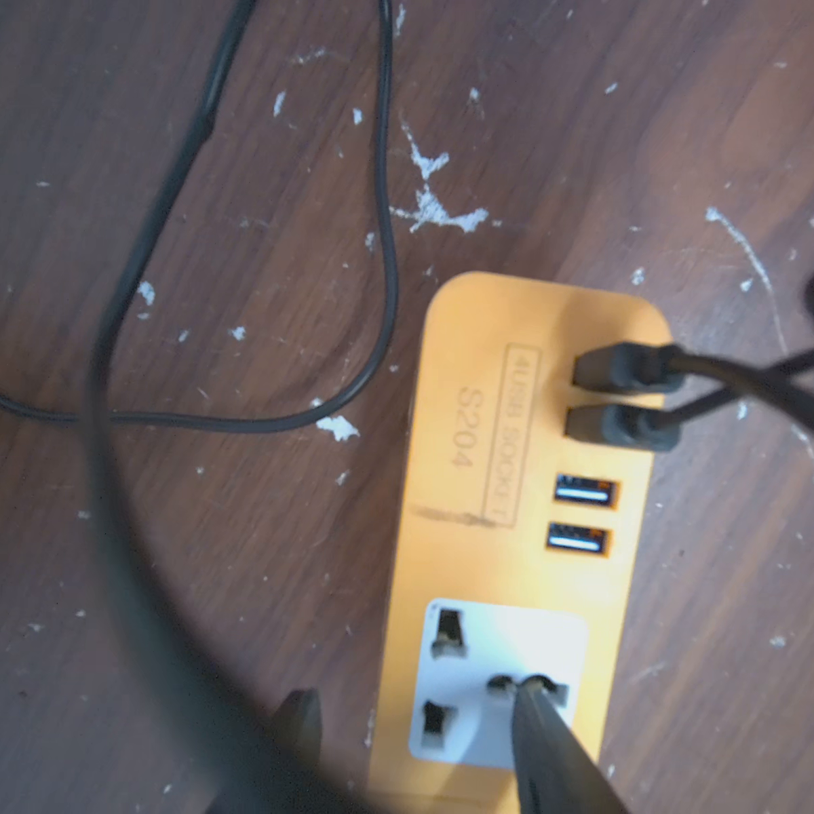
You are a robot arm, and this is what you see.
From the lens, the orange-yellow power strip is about 9 cm away.
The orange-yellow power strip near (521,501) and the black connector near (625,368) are 3 cm apart.
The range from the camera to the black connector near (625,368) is 8 cm.
